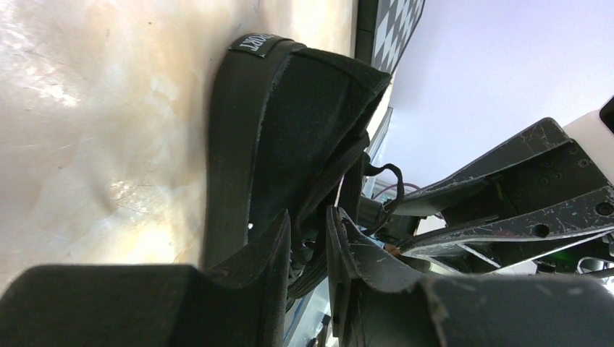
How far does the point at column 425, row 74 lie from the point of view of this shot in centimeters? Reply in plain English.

It's roughly 72.3 centimetres from the lens.

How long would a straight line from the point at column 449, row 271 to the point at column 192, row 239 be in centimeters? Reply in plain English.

Around 17.6 centimetres, point to point.

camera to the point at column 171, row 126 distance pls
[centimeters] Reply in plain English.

It's about 13.1 centimetres away.

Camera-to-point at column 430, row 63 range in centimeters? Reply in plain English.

About 69.9 centimetres from the camera.

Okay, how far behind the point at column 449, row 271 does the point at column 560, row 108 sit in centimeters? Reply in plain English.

The point at column 560, row 108 is 42.1 centimetres farther back.

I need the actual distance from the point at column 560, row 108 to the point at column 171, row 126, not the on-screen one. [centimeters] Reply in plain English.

That's roughly 78.2 centimetres.

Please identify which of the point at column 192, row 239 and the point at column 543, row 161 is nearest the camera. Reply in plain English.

Closer: the point at column 192, row 239

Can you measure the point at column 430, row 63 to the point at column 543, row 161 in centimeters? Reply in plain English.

It's about 55.7 centimetres.

